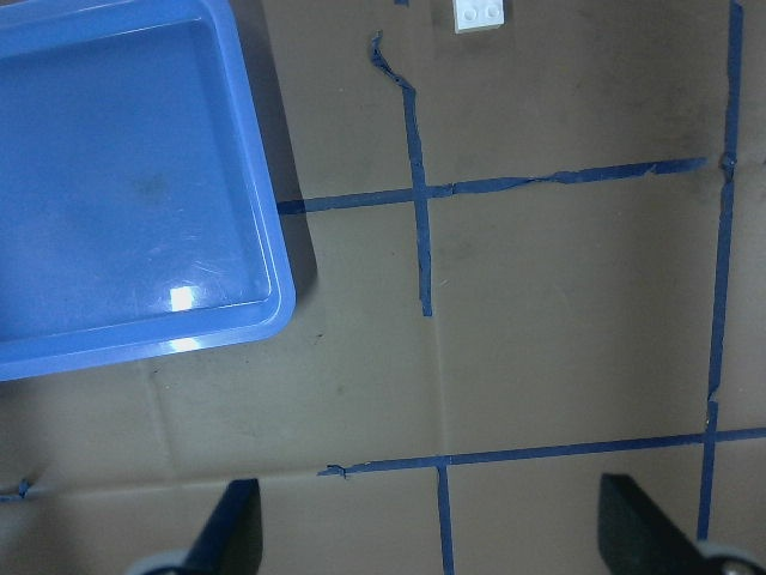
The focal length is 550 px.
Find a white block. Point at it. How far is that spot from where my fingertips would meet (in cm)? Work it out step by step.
Where the fingertips would meet: pixel (427, 491), depth ≈ 16.0 cm
White block: pixel (476, 18), depth ≈ 37.9 cm
Ahead = object depth − fingertip depth = 37.9 − 16.0 = 21.9 cm
Right of the fingertips ≈ 4.9 cm
Down from the fingertips ≈ -24.2 cm
Straight-line distance = √(ahead² + right² + down²) = √(21.9² + 4.9² + (-24.2)²) = 33.0 cm
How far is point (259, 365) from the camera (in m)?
0.477
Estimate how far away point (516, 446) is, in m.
0.494
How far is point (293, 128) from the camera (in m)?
0.421
